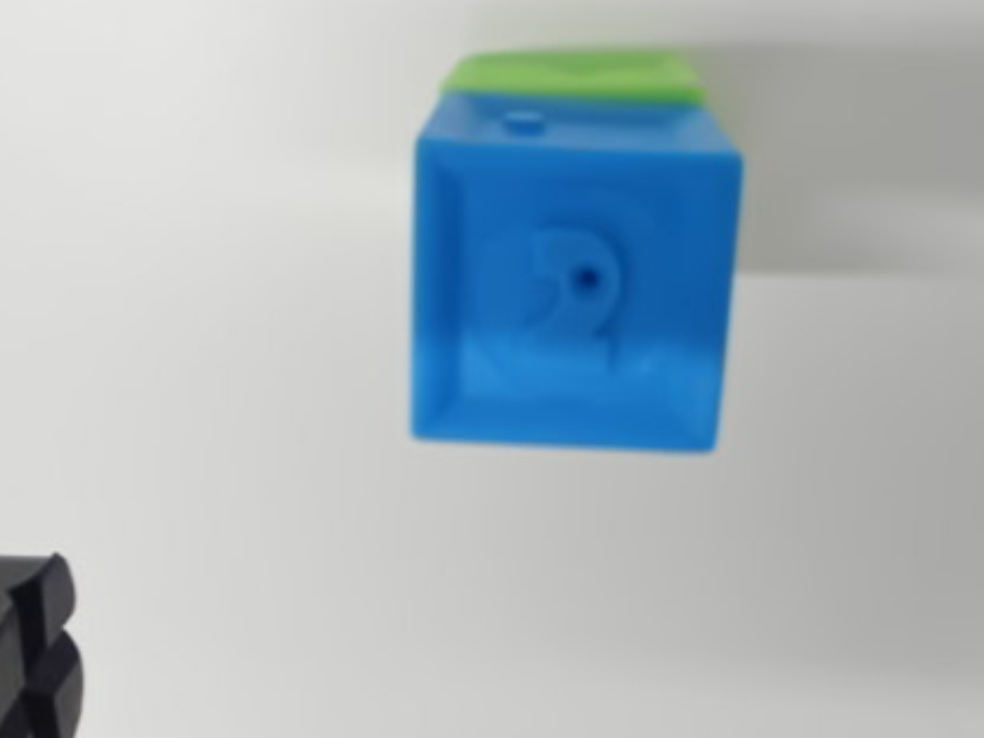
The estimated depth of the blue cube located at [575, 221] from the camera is 19.9 centimetres.
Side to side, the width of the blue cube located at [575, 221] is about 5.3 centimetres.
